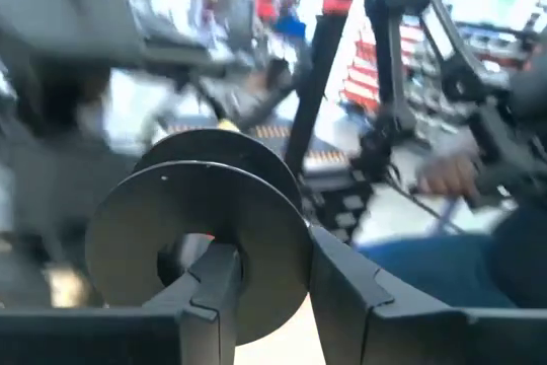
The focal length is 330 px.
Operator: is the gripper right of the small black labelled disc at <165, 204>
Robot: Yes
